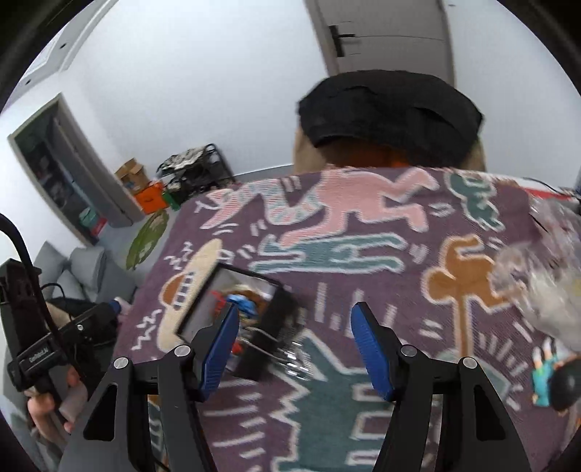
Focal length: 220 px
- For this image, determine the depth of the box at column 254, row 359.
- 0.220 m
- For this image, determine the depth of the surface at column 381, row 172.
- 0.342 m
- For this image, determine the depth of the surface at column 286, row 255.
- 0.338 m
- For this image, determine the depth of the surface at column 448, row 94.
- 0.339 m
- For this image, determine the depth of the surface at column 178, row 306.
- 0.337 m
- For this image, determine the depth of the surface at column 173, row 84.
- 1.203 m
- Based on this photo, what's the distance between the box at column 254, row 359 and the surface at column 277, row 211?
- 0.269 m
